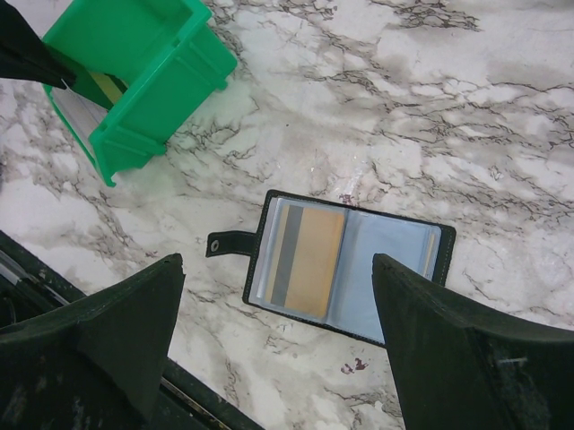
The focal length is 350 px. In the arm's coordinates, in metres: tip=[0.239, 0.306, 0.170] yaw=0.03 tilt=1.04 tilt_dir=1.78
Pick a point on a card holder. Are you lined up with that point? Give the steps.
Card holder: pixel (311, 248)
Going straight down, the gripper lands at: (335, 265)
Gap right in the image ≈ -0.019 m
Gap up in the image ≈ 0.015 m
Image right, in the arm's axes = (cos(yaw), sin(yaw)) = (cos(0.03), sin(0.03)) = (1.000, 0.030)
Image up, in the arm's axes = (-sin(yaw), cos(yaw)) = (-0.030, 1.000)
Move = gap right × image right + gap up × image up = -0.019 × (1.000, 0.030) + 0.015 × (-0.030, 1.000) = (-0.019, 0.014) m
New position = tip + move = (0.239, 0.306) + (-0.019, 0.014) = (0.220, 0.320) m
Length of the move = √((-0.019)² + 0.014²) = 0.024 m
Lined up (within 0.02 m)? 0.024 ≥ 0.02, so no
